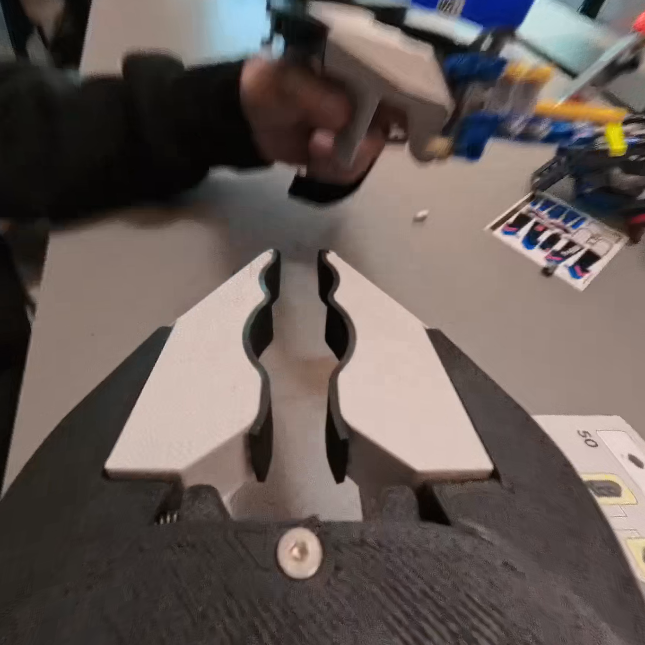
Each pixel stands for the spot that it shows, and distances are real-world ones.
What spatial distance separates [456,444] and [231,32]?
60.1 cm

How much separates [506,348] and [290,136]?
18.6cm

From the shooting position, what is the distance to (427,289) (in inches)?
10.38

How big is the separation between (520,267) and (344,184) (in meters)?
0.143

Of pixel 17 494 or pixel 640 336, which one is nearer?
pixel 17 494

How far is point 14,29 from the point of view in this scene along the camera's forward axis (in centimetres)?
100.7

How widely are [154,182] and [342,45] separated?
0.181 meters

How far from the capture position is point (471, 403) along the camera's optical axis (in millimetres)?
79

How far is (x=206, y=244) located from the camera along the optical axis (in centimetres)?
26.6

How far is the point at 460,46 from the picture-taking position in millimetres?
152

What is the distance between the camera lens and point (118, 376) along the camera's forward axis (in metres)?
0.079

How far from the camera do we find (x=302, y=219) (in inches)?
11.38

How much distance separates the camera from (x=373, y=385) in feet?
0.266

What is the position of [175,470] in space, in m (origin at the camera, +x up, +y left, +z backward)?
(-0.024, 0.025, -0.064)

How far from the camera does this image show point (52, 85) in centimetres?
22.9

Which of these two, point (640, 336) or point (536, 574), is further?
point (640, 336)

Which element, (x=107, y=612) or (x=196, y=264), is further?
(x=196, y=264)

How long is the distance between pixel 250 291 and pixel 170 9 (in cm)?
63.7

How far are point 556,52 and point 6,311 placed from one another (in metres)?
0.702

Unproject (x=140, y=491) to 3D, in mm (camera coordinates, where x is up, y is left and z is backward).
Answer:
(-26, 29, -61)

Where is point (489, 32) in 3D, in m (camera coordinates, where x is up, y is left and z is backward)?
(0.091, -0.052, -0.113)
